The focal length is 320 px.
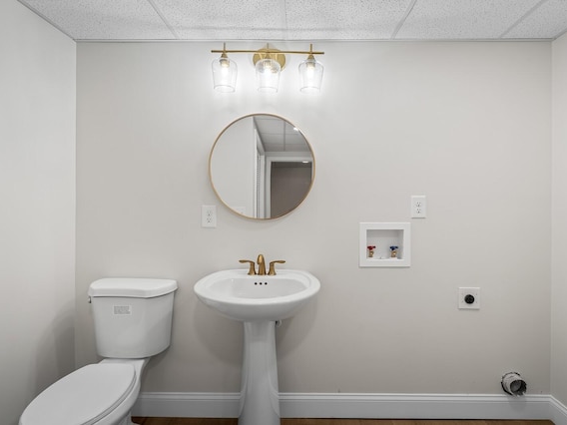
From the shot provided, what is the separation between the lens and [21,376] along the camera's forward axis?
60.8 inches

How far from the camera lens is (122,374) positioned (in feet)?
4.73

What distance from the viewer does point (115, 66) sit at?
1847mm

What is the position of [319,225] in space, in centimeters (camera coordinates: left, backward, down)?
(-21, -182, 8)

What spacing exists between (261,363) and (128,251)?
968 mm

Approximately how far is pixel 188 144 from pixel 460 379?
2.02 m

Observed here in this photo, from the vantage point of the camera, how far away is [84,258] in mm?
1875

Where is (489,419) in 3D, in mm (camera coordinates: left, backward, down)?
(-1146, -1769, 1150)

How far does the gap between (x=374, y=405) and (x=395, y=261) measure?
0.81 metres

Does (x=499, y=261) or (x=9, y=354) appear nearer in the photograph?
(x=9, y=354)

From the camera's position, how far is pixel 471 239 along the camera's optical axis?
178 cm

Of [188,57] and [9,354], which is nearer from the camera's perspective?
[9,354]

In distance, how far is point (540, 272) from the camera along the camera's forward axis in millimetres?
1760

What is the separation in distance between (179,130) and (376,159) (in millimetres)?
1119

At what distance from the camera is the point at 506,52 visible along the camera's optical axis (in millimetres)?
1749

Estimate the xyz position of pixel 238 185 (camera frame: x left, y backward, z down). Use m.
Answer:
(0.25, -1.81, -0.15)

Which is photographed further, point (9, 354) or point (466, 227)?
point (466, 227)

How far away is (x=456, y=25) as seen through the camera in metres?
1.61

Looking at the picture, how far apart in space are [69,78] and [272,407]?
6.65 feet

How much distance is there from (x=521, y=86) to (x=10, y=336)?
112 inches

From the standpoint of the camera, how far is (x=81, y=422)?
114cm
